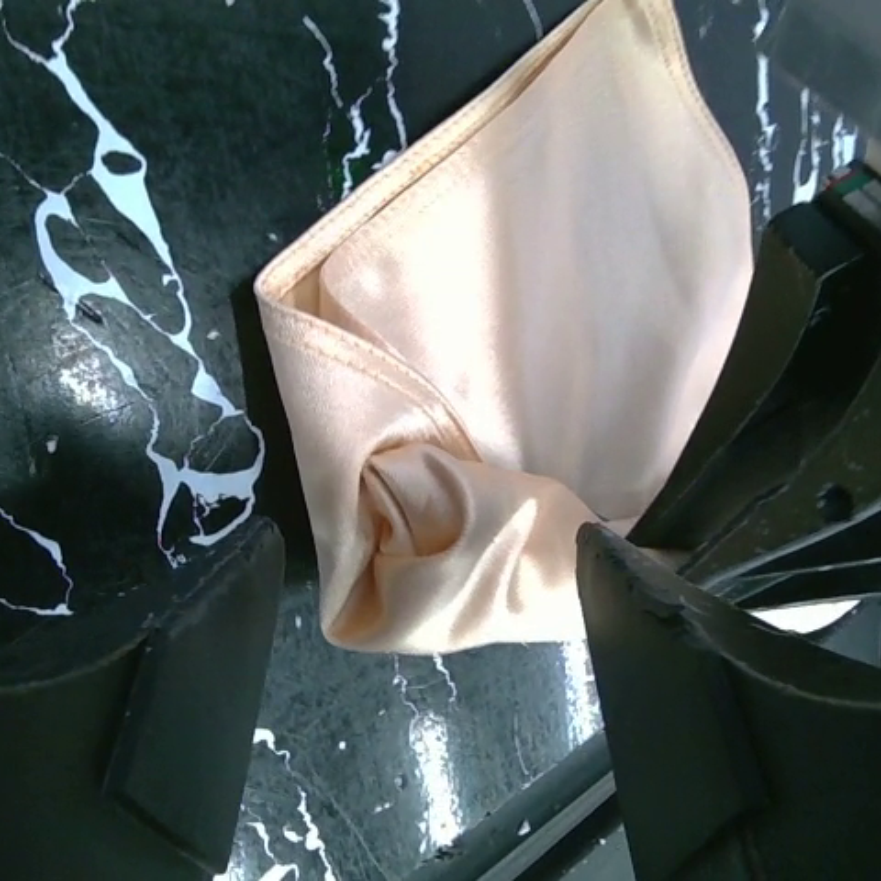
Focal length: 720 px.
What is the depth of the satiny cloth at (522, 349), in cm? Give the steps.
Physical size ~ 14.7 cm
Edges: (474, 101), (579, 636)
Apparent size = sqrt((579 - 474)**2 + (636 - 101)**2) = 545 px
Distance from the camera = focal length * physical size / apparent size = 720 * 14.7 / 545 = 19.4 cm
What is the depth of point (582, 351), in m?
0.231
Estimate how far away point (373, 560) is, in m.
0.168
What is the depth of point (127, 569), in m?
0.150
